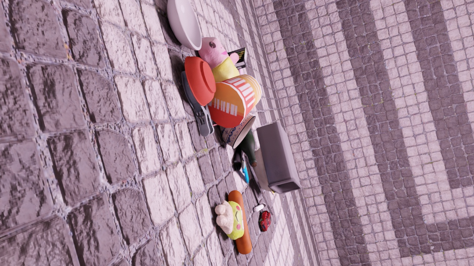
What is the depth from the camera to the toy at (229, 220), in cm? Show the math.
Edge pixels: (231, 201), (231, 239)
True size parallel to the image plane ≈ 9.1 cm
Apparent size = 239 - 201 = 38 px
Focal length ≈ 340 px
Distance = focal length * true size / apparent size = 340 * 9.1 / 38 = 81.4 cm
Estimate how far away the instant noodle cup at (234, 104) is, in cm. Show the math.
Edge pixels: (209, 102), (258, 102)
True size parallel to the image plane ≈ 13.1 cm
Apparent size = 258 - 209 = 49 px
Distance = focal length * true size / apparent size = 340 * 13.1 / 49 = 90.9 cm
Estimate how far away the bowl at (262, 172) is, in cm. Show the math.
Edge pixels: (255, 150), (267, 191)
True size parallel to the image plane ≈ 16.3 cm
Apparent size = sqrt((267 - 255)^2 + (191 - 150)^2) = 43 px
Distance = focal length * true size / apparent size = 340 * 16.3 / 43 = 128.9 cm
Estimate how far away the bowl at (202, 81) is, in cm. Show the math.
Edge pixels: (187, 56), (205, 105)
True size parallel to the image plane ≈ 12.3 cm
Apparent size = sqrt((205 - 187)^2 + (105 - 56)^2) = 52 px
Distance = focal length * true size / apparent size = 340 * 12.3 / 52 = 80.4 cm
